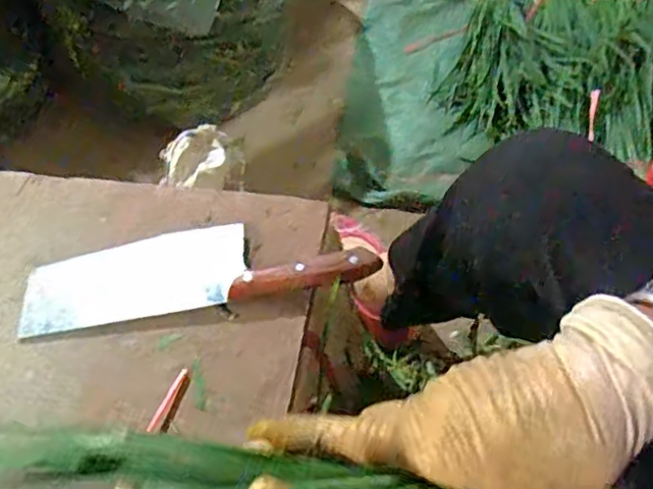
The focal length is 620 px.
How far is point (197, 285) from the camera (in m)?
0.495
